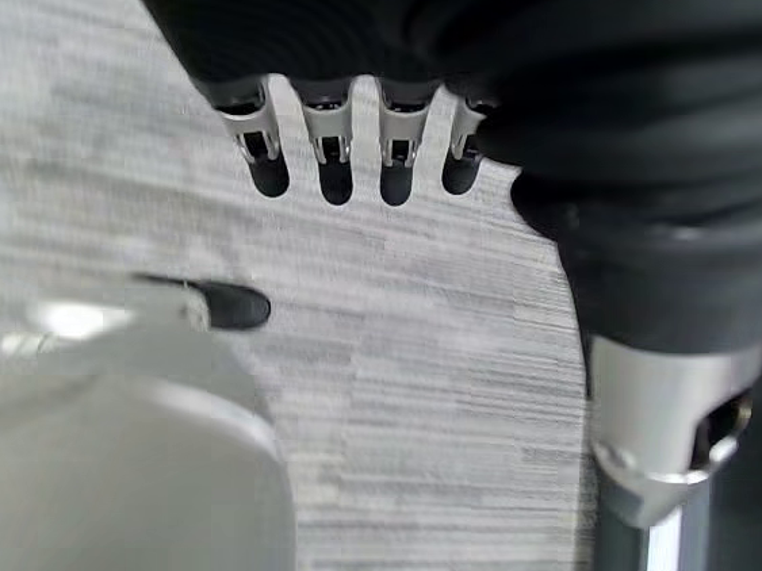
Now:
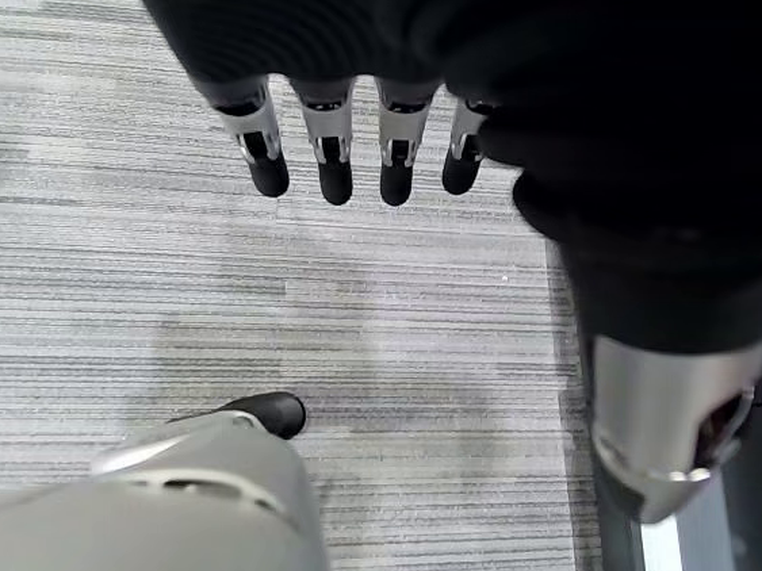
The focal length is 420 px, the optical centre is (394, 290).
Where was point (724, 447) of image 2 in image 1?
on the gripper
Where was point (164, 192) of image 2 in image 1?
hidden
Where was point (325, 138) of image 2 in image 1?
on the gripper
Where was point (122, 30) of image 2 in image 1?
out of view
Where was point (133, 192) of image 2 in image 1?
hidden
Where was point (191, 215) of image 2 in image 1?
hidden
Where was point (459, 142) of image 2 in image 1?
on the gripper
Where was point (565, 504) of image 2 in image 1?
hidden
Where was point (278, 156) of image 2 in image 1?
on the gripper
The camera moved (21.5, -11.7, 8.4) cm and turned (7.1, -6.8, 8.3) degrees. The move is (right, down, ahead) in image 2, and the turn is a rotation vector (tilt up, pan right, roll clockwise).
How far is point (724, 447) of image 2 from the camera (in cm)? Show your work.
Match in image 1: it moves with the camera, so can't triangulate
Depth: about 6.2 cm
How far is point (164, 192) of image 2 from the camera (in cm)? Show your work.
Match in image 1: hidden, so can't triangulate
Depth: about 59.7 cm
